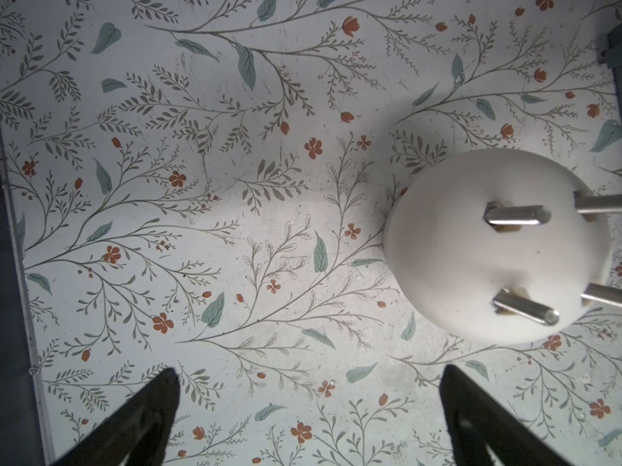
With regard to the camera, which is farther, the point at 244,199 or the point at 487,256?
the point at 244,199

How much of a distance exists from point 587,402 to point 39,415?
0.521 m

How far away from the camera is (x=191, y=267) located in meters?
0.241

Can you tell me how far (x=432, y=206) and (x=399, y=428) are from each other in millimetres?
213

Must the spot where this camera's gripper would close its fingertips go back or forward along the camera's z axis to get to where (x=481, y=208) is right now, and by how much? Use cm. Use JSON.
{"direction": "forward", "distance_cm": 3.8}

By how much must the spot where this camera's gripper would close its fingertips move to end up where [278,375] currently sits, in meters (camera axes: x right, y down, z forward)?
(-0.029, 0.075, 0.151)

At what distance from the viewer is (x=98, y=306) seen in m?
0.242

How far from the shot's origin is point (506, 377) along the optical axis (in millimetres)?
248

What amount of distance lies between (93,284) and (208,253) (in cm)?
11.2

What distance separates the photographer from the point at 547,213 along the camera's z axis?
0.354 ft

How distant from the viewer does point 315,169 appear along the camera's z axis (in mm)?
239

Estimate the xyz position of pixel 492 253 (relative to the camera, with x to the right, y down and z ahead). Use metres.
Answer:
(0.089, 0.009, 0.129)

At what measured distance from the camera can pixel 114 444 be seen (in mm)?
63

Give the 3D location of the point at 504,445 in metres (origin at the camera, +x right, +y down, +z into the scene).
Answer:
(0.048, 0.050, 0.066)

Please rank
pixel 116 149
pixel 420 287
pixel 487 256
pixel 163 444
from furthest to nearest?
pixel 116 149, pixel 420 287, pixel 487 256, pixel 163 444

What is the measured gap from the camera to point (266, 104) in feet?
0.774

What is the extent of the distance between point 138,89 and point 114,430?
0.860ft

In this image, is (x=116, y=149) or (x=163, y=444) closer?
(x=163, y=444)

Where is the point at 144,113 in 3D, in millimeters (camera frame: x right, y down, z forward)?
(-152, -102, 235)

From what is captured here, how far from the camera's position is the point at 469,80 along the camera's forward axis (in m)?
0.237

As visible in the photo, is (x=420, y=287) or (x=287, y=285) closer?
(x=420, y=287)

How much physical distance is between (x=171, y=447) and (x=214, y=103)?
308 mm

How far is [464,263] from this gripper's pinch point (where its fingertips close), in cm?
9.6

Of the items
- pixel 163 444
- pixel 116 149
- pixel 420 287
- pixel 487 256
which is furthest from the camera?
pixel 116 149

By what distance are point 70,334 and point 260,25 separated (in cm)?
32.3

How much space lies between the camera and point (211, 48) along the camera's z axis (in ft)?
0.765

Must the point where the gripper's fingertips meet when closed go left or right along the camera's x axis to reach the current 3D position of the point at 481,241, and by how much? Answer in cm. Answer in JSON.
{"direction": "right", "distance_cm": 8.6}
